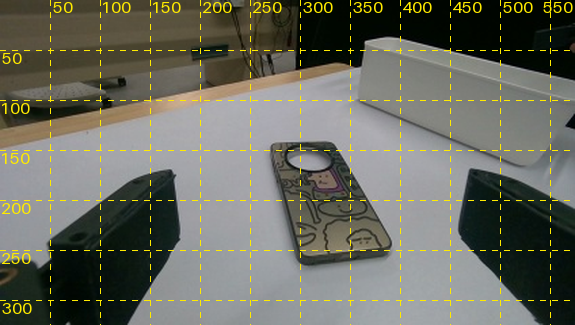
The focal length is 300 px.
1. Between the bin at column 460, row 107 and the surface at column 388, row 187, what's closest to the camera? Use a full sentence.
Of the bin at column 460, row 107 and the surface at column 388, row 187, the lower depth value goes to the surface at column 388, row 187.
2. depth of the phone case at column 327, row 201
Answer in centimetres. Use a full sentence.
In this image, the depth of the phone case at column 327, row 201 is roughly 26.9 centimeters.
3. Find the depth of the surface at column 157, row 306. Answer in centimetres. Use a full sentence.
The picture puts the surface at column 157, row 306 at a depth of 18.8 centimeters.
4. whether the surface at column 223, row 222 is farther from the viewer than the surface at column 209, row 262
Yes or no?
Yes
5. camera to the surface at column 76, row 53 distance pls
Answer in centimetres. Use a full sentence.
The range from the camera to the surface at column 76, row 53 is 119.8 centimeters.
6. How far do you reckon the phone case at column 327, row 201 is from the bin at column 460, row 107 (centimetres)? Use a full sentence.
A string stretched from the phone case at column 327, row 201 to the bin at column 460, row 107 would measure 24.7 centimeters.
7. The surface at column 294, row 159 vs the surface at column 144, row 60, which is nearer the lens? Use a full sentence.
Comparing the surface at column 294, row 159 and the surface at column 144, row 60, the smaller distance from the camera belongs to the surface at column 294, row 159.
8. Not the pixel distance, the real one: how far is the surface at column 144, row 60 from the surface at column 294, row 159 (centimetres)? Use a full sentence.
The Euclidean distance from the surface at column 144, row 60 to the surface at column 294, row 159 measures 132.7 centimeters.
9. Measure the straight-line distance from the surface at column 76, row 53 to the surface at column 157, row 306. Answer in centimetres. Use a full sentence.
The real-world distance between the surface at column 76, row 53 and the surface at column 157, row 306 is approximately 138.9 centimeters.
